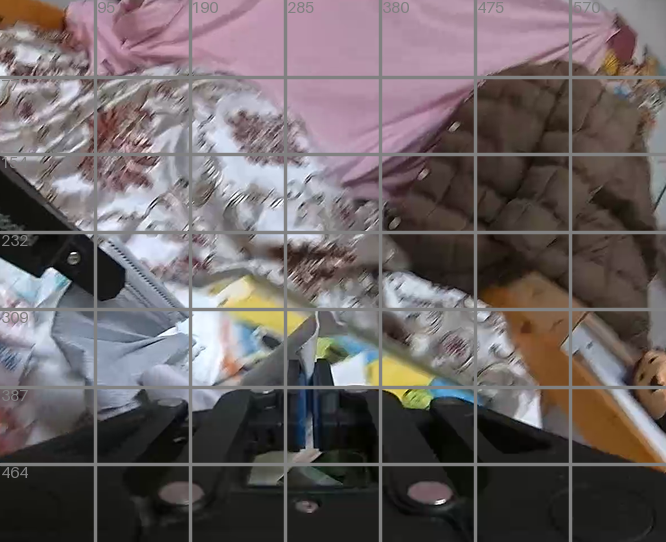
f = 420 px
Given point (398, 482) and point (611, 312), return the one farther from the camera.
point (611, 312)
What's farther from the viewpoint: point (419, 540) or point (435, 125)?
point (435, 125)
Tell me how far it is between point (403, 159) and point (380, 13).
433 mm
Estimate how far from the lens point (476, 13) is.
1058 mm
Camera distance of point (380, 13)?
1024 mm
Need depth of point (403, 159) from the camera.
1129 mm
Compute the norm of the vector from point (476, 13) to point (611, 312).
939 mm
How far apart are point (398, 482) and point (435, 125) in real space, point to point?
1166 mm
